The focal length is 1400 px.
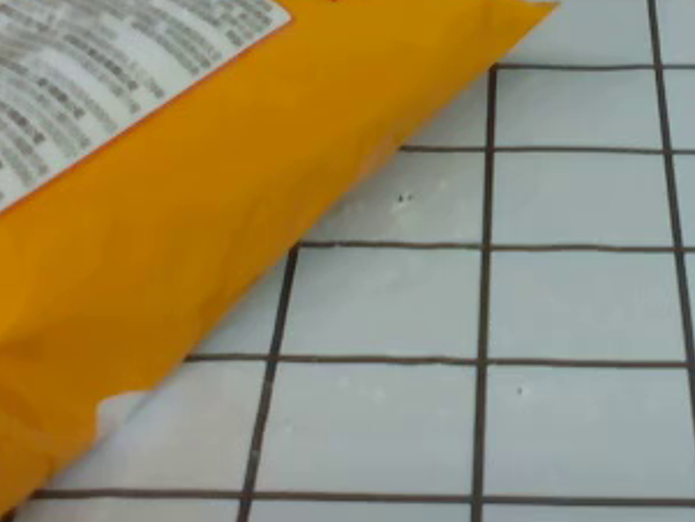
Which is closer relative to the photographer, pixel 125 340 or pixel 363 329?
pixel 125 340

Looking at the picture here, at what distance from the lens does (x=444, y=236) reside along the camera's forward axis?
34.6 centimetres

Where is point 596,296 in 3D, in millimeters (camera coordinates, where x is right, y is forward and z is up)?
(59, 327, -8)

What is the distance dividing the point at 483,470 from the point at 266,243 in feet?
0.225

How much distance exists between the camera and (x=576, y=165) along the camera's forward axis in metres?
0.363

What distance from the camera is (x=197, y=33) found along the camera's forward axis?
0.959 feet

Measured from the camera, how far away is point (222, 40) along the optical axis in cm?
29.4

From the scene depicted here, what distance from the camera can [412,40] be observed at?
31.9cm

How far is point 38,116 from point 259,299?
3.30 inches

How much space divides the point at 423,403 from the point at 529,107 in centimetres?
11.2

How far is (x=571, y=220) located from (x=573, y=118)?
0.042 metres

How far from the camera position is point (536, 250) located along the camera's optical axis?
1.115 ft

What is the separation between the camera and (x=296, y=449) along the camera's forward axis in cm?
29.9

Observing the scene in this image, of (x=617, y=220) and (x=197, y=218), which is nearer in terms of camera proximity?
(x=197, y=218)

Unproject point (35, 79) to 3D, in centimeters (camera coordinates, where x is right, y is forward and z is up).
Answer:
(-5.8, 27.2, 3.4)

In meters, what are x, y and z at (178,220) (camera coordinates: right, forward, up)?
(-0.033, 0.281, 0.008)

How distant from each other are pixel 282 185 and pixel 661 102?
0.132 metres

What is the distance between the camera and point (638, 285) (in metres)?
0.329

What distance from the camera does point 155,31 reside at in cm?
28.9

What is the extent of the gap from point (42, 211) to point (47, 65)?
0.031 meters
